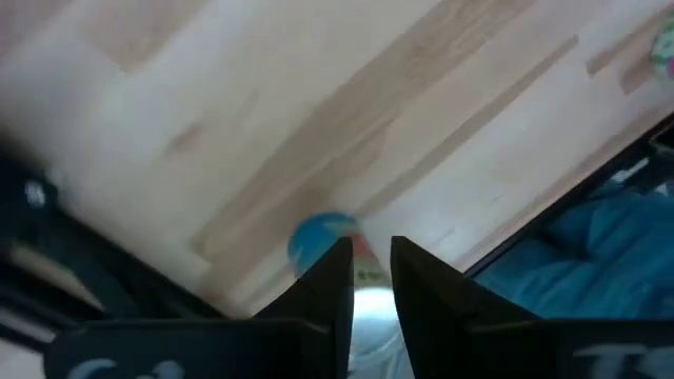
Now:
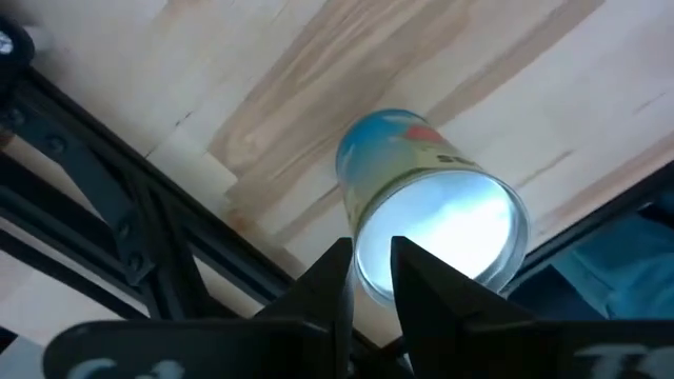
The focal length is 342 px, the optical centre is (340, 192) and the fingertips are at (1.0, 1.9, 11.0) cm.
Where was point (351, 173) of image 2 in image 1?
[300, 264]
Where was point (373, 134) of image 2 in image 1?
[315, 239]
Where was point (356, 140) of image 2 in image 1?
[303, 242]
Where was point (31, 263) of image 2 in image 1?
[20, 342]
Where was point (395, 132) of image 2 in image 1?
[332, 241]
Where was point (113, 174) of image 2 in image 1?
[109, 270]
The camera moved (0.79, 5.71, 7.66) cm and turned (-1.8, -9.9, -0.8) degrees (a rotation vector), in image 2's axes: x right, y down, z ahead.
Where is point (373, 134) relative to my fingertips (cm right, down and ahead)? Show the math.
Match in image 1: (315, 239)
Lens distortion: small
With the camera's turn undone = (315, 239) rotated by (1.8, 9.9, 0.8) degrees = (374, 228)
Disparity in y = 228 - 134 = 94 px
Pixels from centre = 228 - 192 = 36 px
Depth = (focal length · move down - pixels from centre · move ahead) / disparity = (342 · 5.71 - 36 · 7.66) / 94 = (1952.82 - 275.76) / 94 = 1677.06 / 94 = 17.8 cm
Right of the camera = (x - centre x) · depth / focal length = (373 - 340) · 17.8 / 342 = 1.7 cm
Down from the camera = (y - centre y) · depth / focal length = (134 - 192) · 17.8 / 342 = -3.0 cm
From the fingertips = (right, down, depth) - fingertips = (1.7, -3.0, 17.8) - (1.0, 1.9, 11.0) = (0.7, -4.9, 6.8) cm
Would closing now pinch that exact spot? no
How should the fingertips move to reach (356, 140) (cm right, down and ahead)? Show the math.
Match in image 1: (303, 242)
Lens distortion: small
With the camera's turn undone = (303, 242) rotated by (1.8, 9.9, 0.8) degrees = (362, 231)
Disparity in y = 231 - 140 = 91 px
Pixels from centre = 231 - 192 = 39 px
Depth = (focal length · move down - pixels from centre · move ahead) / disparity = (342 · 5.71 - 39 · 7.66) / 91 = (1952.82 - 298.74) / 91 = 1654.08 / 91 = 18.2 cm
Right of the camera = (x - centre x) · depth / focal length = (356 - 340) · 18.2 / 342 = 0.9 cm
Down from the camera = (y - centre y) · depth / focal length = (140 - 192) · 18.2 / 342 = -2.8 cm
From the fingertips = (right, down, depth) - fingertips = (0.9, -2.8, 18.2) - (1.0, 1.9, 11.0) = (-0.1, -4.7, 7.2) cm
Would closing now pinch that exact spot? no
